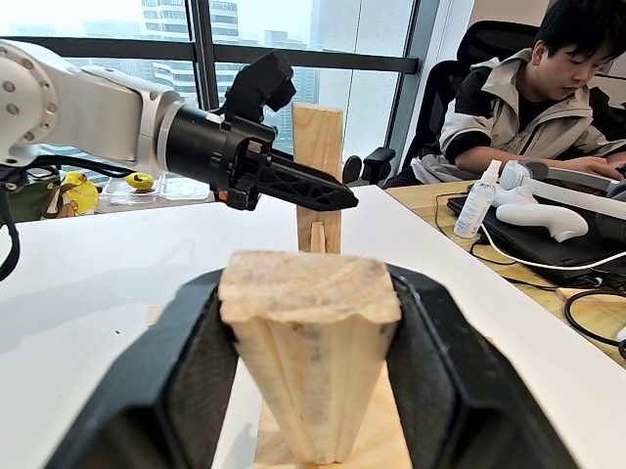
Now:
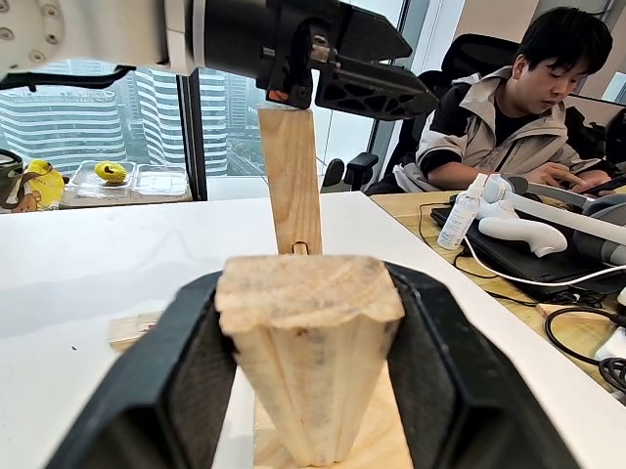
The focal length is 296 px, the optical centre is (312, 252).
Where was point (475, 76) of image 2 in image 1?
[495, 60]
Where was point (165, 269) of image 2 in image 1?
[193, 264]
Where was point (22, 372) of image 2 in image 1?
[72, 357]
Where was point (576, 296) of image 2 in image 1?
[598, 280]
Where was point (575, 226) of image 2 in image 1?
[597, 209]
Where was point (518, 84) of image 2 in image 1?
[538, 71]
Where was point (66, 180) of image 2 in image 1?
[99, 189]
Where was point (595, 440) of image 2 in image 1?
[613, 418]
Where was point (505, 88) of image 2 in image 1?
[525, 72]
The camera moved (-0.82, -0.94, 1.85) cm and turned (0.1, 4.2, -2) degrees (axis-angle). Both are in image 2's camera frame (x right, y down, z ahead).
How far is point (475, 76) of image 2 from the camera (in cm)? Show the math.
Match in image 1: (495, 60)
Lens distortion: small
Corrected for the turn = (495, 60) rotated by (-0.1, -4.2, 2) degrees = (472, 75)
Shift in x = 472 − 475 = -3 px, too small to triangulate
Depth ≈ 92.6 cm
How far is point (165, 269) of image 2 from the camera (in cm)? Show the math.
Match in image 1: (193, 264)
Lens distortion: small
Corrected for the turn = (193, 264) rotated by (-0.1, -4.2, 2) degrees = (167, 260)
Shift in y = 260 − 269 = -9 px, too small to triangulate
Depth ≈ 37.4 cm
